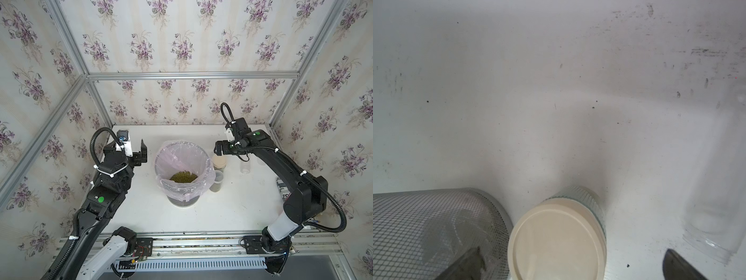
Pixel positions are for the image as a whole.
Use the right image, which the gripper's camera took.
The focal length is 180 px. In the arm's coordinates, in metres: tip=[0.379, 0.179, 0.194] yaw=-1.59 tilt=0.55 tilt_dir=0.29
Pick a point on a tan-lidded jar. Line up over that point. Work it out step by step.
Tan-lidded jar: pixel (557, 256)
Spot straight below the gripper: (581, 233)
Gap right in the image ≈ -0.019 m
Gap up in the image ≈ -0.017 m
Image right, in the arm's axes = (cos(yaw), sin(yaw)) = (cos(-1.59), sin(-1.59)) = (-0.019, -1.000)
Image up, in the arm's axes = (-sin(yaw), cos(yaw)) = (1.000, -0.019)
Move = gap right × image right + gap up × image up = -0.019 × (-0.019, -1.000) + (-0.017) × (1.000, -0.019) = (-0.017, 0.019) m
Goal = tip + move = (0.379, 0.179) + (-0.017, 0.019) = (0.362, 0.198) m
Distance to move = √((-0.017)² + 0.019²) = 0.025 m
Lined up before the move (within 0.02 m)? 0.025 ≥ 0.02, so no
